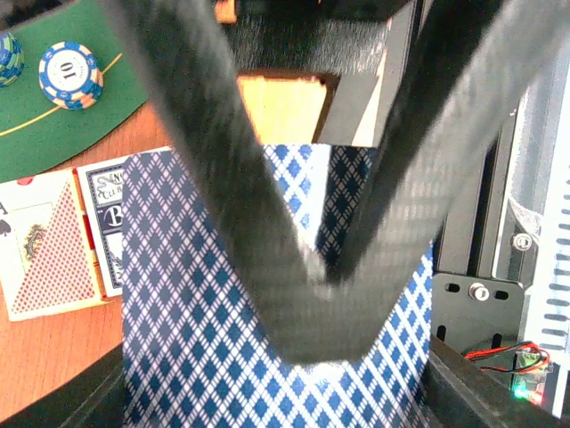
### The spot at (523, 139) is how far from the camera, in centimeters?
25.0 centimeters

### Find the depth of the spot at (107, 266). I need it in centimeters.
23.1 centimeters

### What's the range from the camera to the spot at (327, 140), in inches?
4.4 inches

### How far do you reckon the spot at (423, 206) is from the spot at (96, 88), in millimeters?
259 millimeters

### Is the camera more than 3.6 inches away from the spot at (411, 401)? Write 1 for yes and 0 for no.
0

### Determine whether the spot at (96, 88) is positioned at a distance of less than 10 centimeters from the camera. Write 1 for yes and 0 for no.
0

